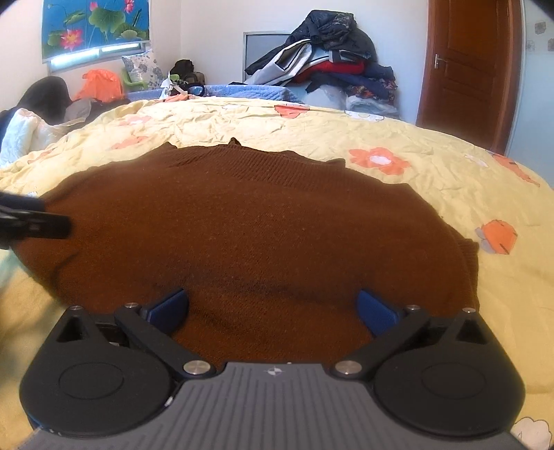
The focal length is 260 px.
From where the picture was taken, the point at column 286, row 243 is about 0.178 meters away.
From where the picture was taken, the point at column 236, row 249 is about 0.172 meters away.
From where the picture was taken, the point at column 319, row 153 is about 0.349 meters away.
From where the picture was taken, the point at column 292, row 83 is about 1.750 meters away.
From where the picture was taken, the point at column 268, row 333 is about 0.124 meters away.
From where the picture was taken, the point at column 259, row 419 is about 0.041 meters away.
